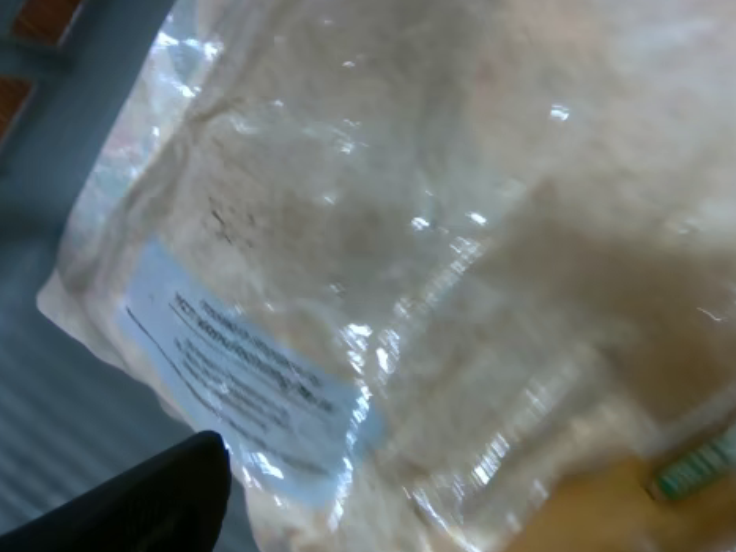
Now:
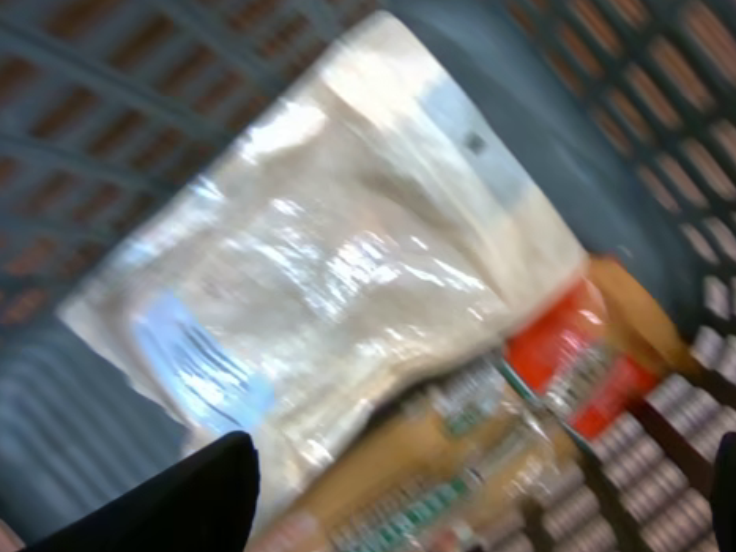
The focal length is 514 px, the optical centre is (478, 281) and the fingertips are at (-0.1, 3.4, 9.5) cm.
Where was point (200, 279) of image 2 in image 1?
[197, 209]
